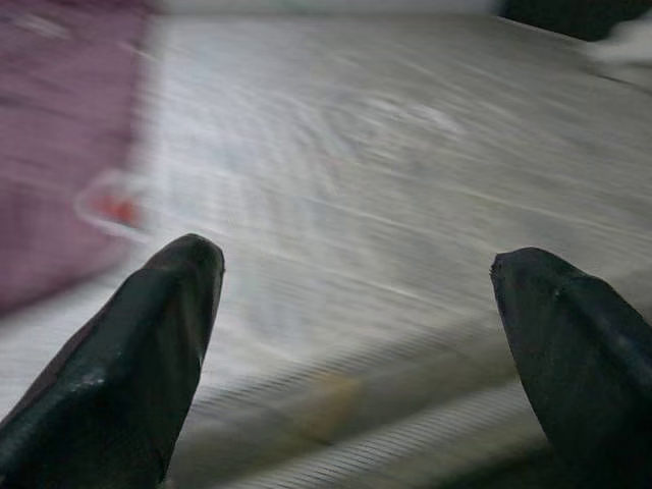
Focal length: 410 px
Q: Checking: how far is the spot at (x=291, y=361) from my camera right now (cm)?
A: approx. 26.3 centimeters
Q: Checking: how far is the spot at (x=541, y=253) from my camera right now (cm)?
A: approx. 9.4 centimeters
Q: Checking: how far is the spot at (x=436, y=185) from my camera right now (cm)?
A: approx. 44.7 centimeters
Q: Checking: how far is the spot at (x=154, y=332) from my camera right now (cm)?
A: approx. 6.4 centimeters
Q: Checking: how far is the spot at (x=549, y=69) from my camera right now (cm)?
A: approx. 84.2 centimeters
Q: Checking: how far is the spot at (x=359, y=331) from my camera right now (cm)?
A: approx. 27.9 centimeters
